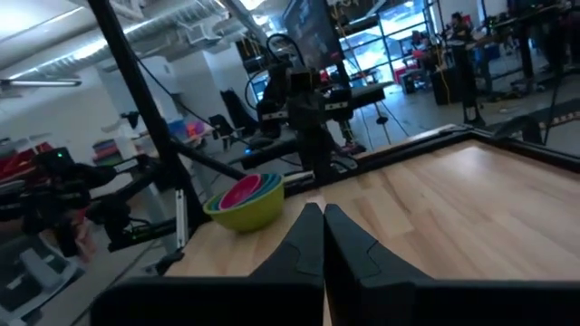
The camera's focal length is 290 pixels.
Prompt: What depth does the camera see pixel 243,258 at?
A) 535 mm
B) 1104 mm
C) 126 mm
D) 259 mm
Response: A

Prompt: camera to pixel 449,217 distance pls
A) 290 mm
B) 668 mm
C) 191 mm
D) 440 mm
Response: D

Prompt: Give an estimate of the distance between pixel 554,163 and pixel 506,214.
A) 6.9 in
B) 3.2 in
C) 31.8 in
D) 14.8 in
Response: A

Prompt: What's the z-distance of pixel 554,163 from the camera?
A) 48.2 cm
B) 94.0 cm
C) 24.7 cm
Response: A

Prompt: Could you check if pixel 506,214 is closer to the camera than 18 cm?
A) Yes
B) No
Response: B

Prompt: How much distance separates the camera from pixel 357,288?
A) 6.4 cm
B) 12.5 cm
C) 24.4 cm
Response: A

